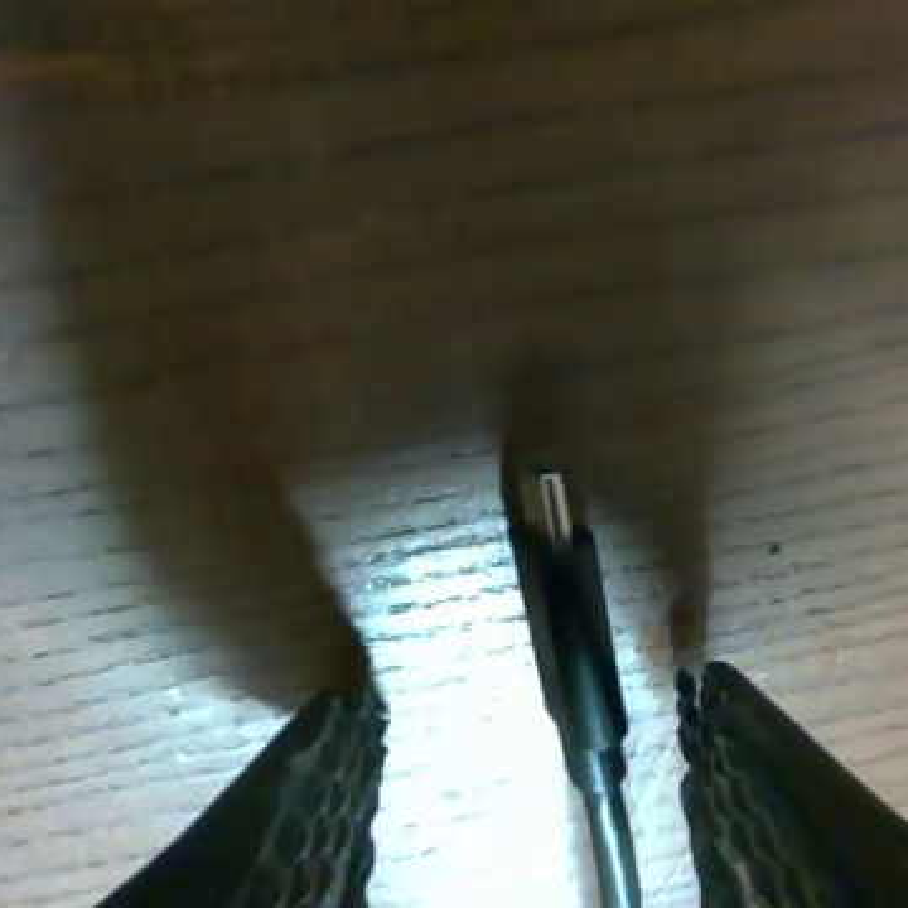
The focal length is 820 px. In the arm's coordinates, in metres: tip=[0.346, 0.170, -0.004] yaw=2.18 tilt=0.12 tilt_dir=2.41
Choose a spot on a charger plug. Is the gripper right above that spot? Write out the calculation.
Charger plug: pixel (566, 606)
Going straight down, the gripper lands at: (496, 713)
Gap right in the picture: about 0.007 m
Gap up in the picture: about 0.020 m
Picture right, in the arm's axes = (cos(yaw), sin(yaw)) = (cos(2.18), sin(2.18)) = (-0.572, 0.820)
Picture up, in the arm's axes = (-sin(yaw), cos(yaw)) = (-0.820, -0.572)
Move = gap right * picture right + gap up * picture up = 0.007 * (-0.572, 0.820) + 0.020 * (-0.820, -0.572) = (-0.020, -0.006) m
Goal = tip + move = (0.346, 0.170) + (-0.020, -0.006) = (0.326, 0.164) m
Distance to move = sqrt((-0.020)^2 + (-0.006)^2) = 0.021 m
Lined up (within 0.02 m)? 0.021 >= 0.02, so no
